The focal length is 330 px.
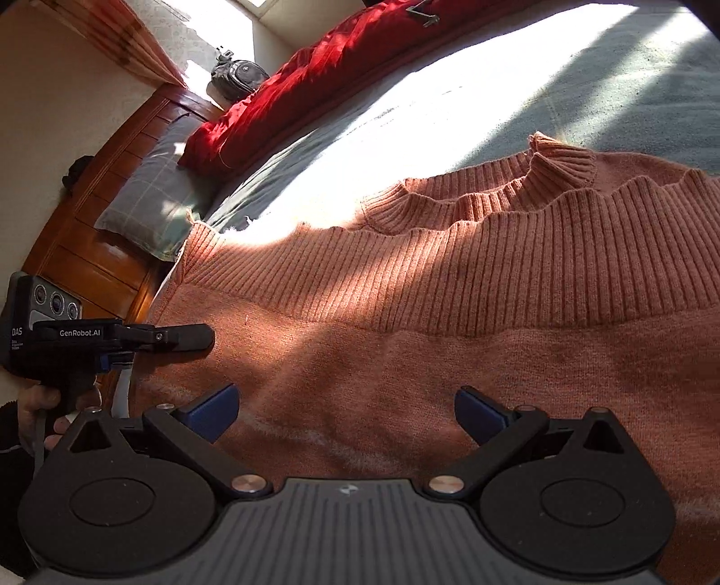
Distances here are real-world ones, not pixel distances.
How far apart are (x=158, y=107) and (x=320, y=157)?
1.266 m

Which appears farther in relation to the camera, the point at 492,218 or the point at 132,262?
the point at 132,262

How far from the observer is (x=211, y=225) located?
935mm

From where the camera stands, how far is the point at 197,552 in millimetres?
38

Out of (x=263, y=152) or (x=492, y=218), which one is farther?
(x=263, y=152)

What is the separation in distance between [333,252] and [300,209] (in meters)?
0.235

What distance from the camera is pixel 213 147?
41.41 inches

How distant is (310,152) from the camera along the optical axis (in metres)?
0.625

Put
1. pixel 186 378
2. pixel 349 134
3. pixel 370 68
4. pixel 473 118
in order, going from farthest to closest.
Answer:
pixel 370 68, pixel 349 134, pixel 473 118, pixel 186 378

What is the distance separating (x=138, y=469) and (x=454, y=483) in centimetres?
6.3

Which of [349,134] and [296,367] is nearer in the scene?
[296,367]

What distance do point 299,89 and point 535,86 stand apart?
2.141 ft

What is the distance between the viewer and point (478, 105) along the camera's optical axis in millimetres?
312

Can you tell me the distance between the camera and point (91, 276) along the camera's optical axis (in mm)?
962

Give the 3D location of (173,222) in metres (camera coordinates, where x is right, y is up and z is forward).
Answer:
(-0.630, 0.316, 1.069)

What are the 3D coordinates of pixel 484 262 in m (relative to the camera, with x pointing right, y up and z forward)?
(0.081, 0.029, 0.187)

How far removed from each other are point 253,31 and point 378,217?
2.516 meters

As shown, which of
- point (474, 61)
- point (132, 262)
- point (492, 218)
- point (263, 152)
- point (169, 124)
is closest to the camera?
point (492, 218)

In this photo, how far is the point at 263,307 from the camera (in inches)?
10.79

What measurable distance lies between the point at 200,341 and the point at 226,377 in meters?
0.036

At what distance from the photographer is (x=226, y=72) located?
1438 mm

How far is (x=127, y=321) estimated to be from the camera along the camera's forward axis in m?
1.041

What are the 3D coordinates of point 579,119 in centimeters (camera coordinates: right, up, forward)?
(19.4, 16.0, 19.8)
